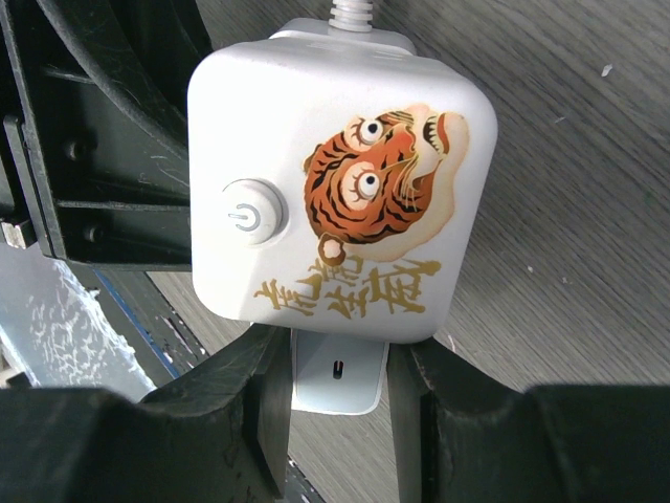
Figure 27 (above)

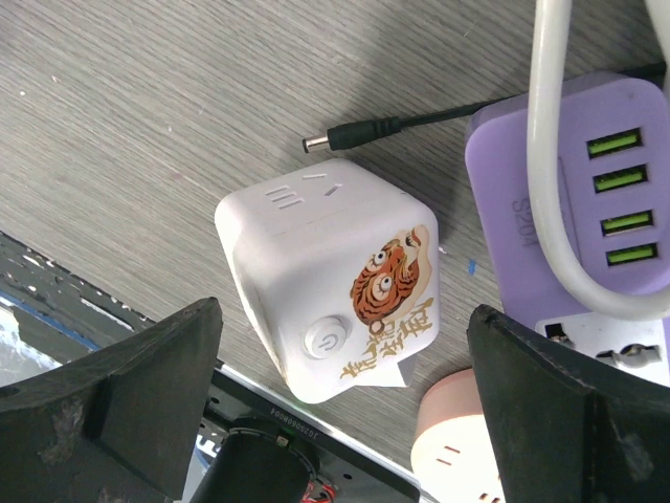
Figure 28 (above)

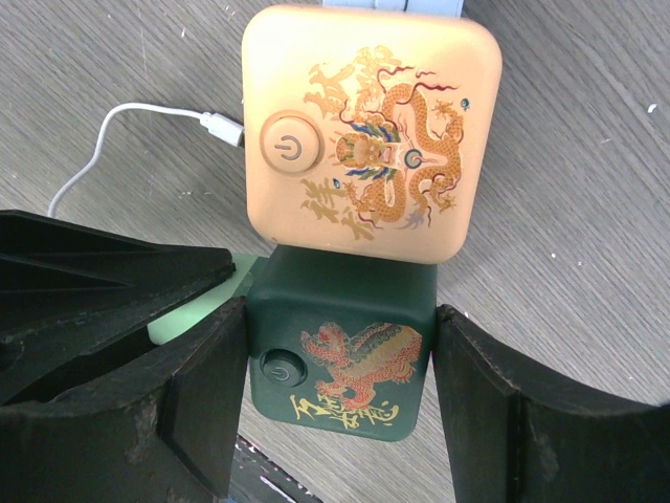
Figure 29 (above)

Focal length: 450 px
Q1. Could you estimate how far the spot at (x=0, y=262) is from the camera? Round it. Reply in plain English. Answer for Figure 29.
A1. The spot at (x=0, y=262) has a depth from the camera of 0.14 meters.

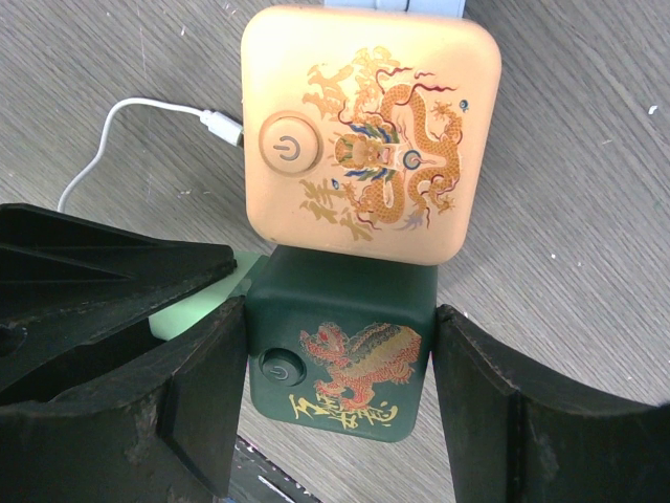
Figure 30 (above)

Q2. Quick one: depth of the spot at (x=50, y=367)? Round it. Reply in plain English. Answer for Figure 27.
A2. The distance between the lens and the spot at (x=50, y=367) is 0.61 meters.

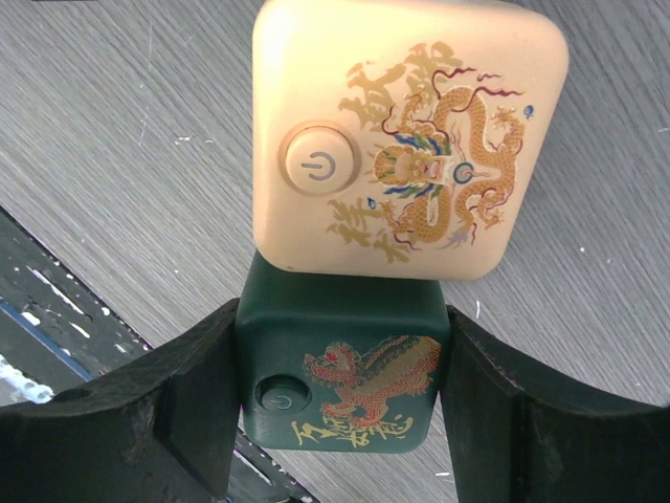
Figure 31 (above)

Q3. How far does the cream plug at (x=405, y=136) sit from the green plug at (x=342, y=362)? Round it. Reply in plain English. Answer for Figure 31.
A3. As the crow flies, the green plug at (x=342, y=362) to the cream plug at (x=405, y=136) is 0.06 meters.

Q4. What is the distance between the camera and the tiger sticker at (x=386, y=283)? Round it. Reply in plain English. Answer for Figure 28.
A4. The picture puts the tiger sticker at (x=386, y=283) at a depth of 0.13 meters.

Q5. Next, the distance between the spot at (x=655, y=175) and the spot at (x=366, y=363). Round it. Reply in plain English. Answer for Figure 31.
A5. Taking depth into account, the spot at (x=655, y=175) and the spot at (x=366, y=363) are 0.13 meters apart.

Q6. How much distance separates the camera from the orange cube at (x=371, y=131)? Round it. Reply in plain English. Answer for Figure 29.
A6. The orange cube at (x=371, y=131) sits 0.10 meters from the camera.

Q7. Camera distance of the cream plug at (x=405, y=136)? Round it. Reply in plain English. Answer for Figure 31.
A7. Along the camera's viewing axis, the cream plug at (x=405, y=136) is 0.09 meters out.

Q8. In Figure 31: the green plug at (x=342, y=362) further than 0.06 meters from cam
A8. yes

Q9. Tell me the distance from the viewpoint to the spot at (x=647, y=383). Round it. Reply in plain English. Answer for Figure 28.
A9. The spot at (x=647, y=383) sits 0.08 meters from the camera.

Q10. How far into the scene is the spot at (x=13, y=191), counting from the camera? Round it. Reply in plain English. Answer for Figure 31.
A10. The range from the camera to the spot at (x=13, y=191) is 0.23 meters.

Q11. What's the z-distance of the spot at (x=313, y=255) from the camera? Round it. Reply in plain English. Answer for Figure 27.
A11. The spot at (x=313, y=255) sits 0.09 meters from the camera.

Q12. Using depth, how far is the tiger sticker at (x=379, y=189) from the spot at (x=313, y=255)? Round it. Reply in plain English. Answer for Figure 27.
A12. The distance separating the tiger sticker at (x=379, y=189) and the spot at (x=313, y=255) is roughly 0.02 meters.

